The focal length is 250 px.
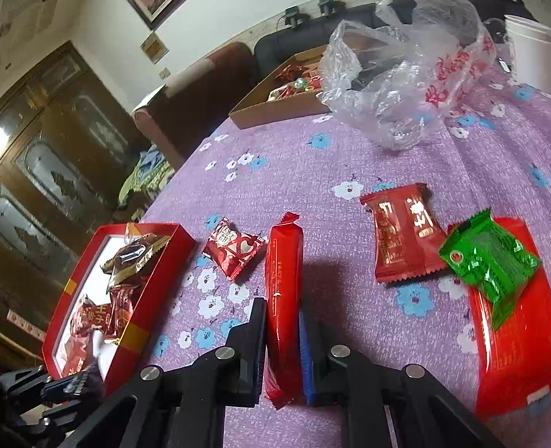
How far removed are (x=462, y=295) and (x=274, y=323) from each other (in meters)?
0.106

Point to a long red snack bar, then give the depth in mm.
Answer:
[283, 306], 105 mm

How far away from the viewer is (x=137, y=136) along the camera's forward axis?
280.5 centimetres

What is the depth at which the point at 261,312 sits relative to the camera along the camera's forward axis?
0.105 metres

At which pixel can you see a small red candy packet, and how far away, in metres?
[235, 252], 0.198 metres

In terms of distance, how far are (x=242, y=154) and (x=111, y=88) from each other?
3373 mm

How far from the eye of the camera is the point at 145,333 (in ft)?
0.637

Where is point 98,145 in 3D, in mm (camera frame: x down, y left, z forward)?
(-1018, 2202, 2390)

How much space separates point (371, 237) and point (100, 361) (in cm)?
30.9

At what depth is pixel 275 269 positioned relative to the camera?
4.67 inches

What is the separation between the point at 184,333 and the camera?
7.27 inches

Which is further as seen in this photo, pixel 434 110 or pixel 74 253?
pixel 74 253

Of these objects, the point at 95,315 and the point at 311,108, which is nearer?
the point at 95,315

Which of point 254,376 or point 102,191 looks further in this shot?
point 102,191

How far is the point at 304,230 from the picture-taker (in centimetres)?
19.7

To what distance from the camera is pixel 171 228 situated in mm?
251

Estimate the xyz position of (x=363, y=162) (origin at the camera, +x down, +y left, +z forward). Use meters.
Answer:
(-0.058, -0.081, 0.214)

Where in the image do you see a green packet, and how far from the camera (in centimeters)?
[490, 264], 8.2 centimeters

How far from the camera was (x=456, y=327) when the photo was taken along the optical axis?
9.7cm

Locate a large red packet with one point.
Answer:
(522,350)

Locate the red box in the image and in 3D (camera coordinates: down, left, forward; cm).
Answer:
[153,314], at (8.4, 11.8, 20.5)

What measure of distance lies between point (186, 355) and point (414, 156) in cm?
25.4
